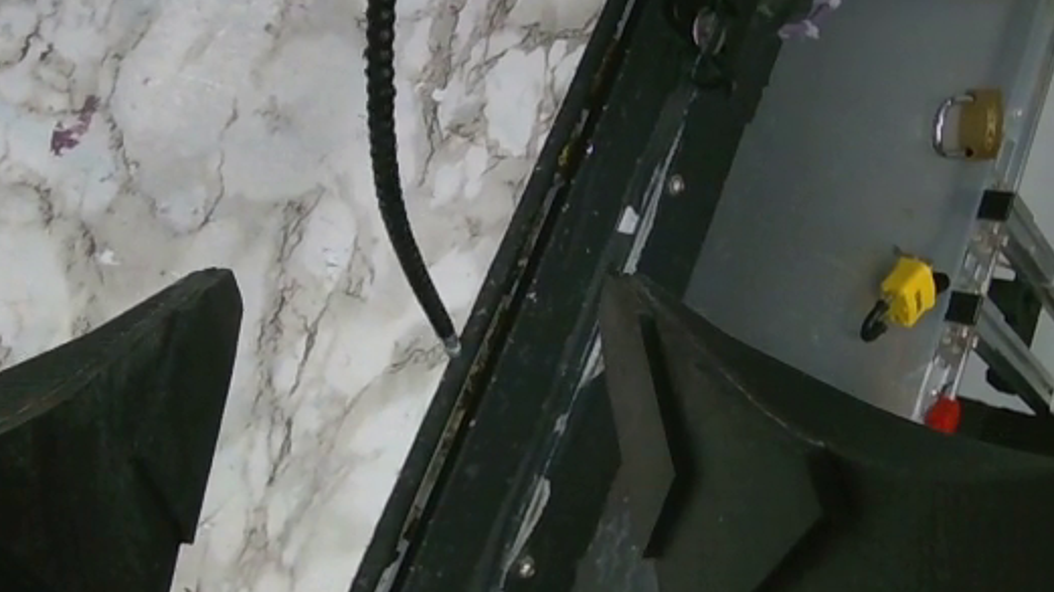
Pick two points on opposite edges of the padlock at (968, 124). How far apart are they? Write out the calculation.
Physical size ≈ 6.3 cm
Opposite edges: (965, 159), (972, 90)
Size in the image = √((972 - 965)² + (159 - 90)²) = 69 px
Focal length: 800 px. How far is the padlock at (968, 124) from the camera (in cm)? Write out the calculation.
Depth = focal length · physical size / size in the image = 800 · 6.3 / 69 = 73.0 cm
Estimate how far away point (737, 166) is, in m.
0.529
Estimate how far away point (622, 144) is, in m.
0.465
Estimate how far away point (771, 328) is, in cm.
57.4
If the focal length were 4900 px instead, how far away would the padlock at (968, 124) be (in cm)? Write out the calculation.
Depth = focal length · physical size / size in the image = 4900 · 6.3 / 69 = 447.4 cm
